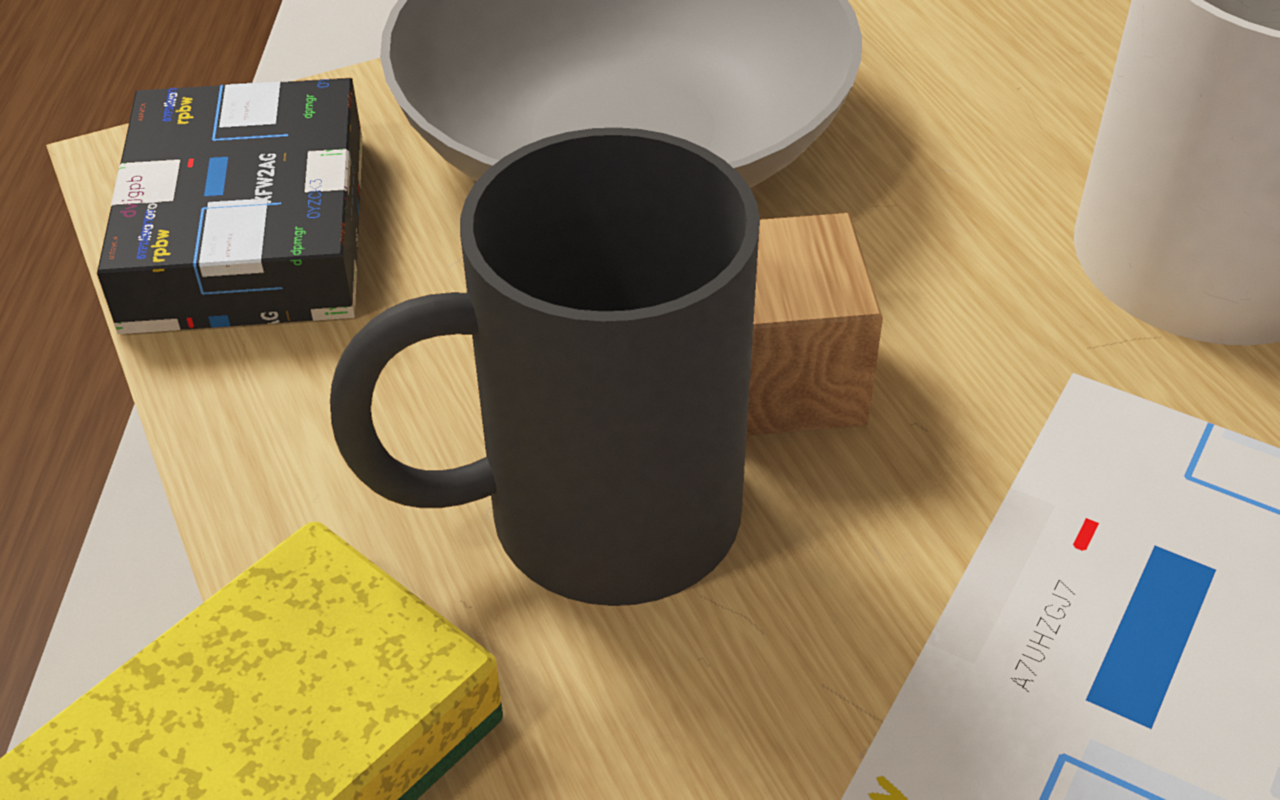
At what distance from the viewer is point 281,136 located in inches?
19.84

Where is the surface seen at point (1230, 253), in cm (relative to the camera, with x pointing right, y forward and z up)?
(16.9, 44.9, 4.2)

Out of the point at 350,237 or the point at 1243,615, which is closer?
the point at 1243,615

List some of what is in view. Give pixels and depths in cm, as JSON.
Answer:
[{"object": "bowl", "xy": [622, 73], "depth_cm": 56.5}, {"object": "box", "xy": [235, 207], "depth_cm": 47.9}]

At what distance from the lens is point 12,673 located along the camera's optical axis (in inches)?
46.24

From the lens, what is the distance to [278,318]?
18.89 inches

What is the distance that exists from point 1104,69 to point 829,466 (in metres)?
0.224

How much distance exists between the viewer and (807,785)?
37.1cm

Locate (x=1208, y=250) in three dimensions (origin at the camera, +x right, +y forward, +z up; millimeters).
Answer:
(163, 451, 43)

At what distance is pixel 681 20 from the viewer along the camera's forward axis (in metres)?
0.573

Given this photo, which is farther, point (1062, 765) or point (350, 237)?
point (350, 237)

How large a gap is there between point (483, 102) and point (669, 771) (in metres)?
0.265

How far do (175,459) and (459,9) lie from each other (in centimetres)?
20.1

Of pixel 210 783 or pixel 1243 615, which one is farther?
pixel 1243 615

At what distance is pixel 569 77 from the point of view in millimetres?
563

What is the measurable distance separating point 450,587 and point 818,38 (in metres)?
0.242

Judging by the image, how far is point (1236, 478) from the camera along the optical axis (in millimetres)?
436

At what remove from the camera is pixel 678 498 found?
0.382 metres
